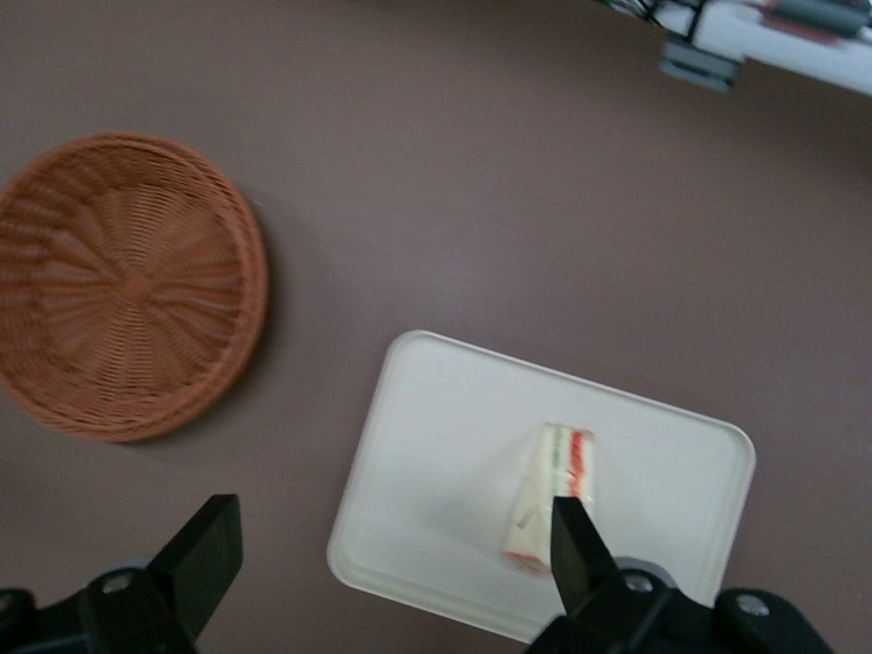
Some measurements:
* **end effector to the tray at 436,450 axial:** 0.36 m.
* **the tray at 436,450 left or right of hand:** Right.
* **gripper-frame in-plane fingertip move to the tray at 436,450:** Right 0.01 m, down 0.13 m.
